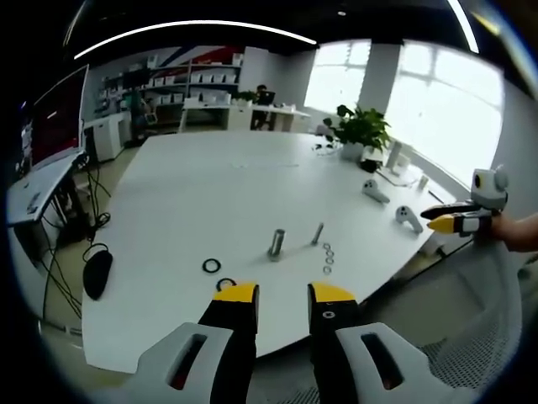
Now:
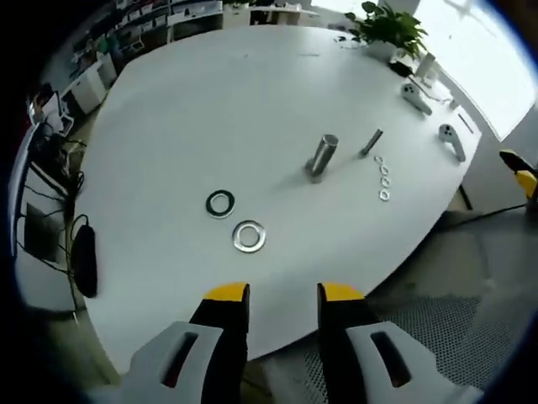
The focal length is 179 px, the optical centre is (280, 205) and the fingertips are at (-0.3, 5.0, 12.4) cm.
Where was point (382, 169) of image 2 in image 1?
[329, 252]
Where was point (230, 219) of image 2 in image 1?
[217, 275]
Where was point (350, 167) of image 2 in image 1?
[302, 252]
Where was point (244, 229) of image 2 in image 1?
[224, 283]
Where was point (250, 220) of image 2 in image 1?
[228, 279]
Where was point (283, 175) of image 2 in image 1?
[253, 254]
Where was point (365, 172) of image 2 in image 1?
[314, 255]
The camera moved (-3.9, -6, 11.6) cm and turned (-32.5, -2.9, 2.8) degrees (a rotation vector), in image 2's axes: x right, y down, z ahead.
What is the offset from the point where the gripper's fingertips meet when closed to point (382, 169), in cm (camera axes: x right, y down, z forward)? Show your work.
In image 1: (329, 252)
Lens distortion: too large to triangulate
Depth ≈ 25.4 cm
Right of the camera ≈ 16.7 cm
Down from the camera ≈ -5.9 cm
Offset = (right, down, depth) − fingertips = (16.7, -5.9, 25.4) − (-0.3, 5.0, 12.4) = (17.0, -10.9, 13.0) cm
If I closed now, would that point be between the fingertips? no
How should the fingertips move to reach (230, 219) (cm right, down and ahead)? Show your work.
In image 1: (217, 275)
Lens distortion: too large to triangulate
Depth ≈ 19.9 cm
Right of the camera ≈ -5.8 cm
Down from the camera ≈ 1.5 cm
Offset = (right, down, depth) − fingertips = (-5.8, 1.5, 19.9) − (-0.3, 5.0, 12.4) = (-5.5, -3.5, 7.5) cm
If I closed now, would that point be between the fingertips? no
